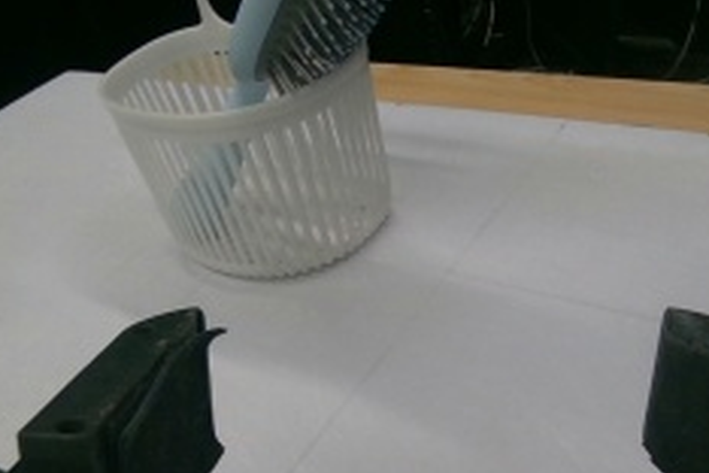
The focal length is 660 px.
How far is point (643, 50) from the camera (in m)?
1.667
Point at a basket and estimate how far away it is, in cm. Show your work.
Position in the image: (265, 174)
Edge pixels: (146, 178), (366, 63)
Apparent size = sqrt((366 - 146)**2 + (178 - 63)**2) = 248 px
True size ~ 11.6 cm
Distance = focal length * true size / apparent size = 660 * 11.6 / 248 = 30.9 cm
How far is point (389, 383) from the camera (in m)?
0.267
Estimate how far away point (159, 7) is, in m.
1.493
